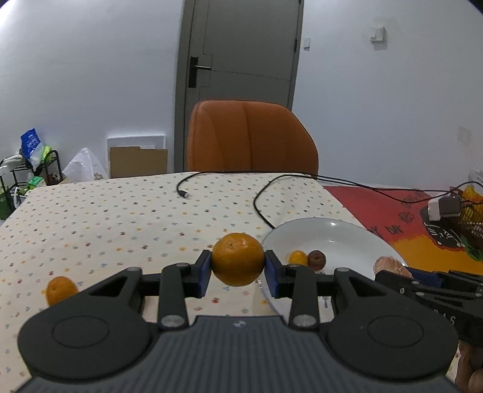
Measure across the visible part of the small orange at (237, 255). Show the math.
Actual size ≈ 3.4 cm
Endpoints: (237, 233), (237, 286)
Size in pixels = 286 - 233 = 53 px
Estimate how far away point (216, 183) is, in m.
0.46
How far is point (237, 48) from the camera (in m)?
1.32
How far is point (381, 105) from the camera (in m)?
0.80
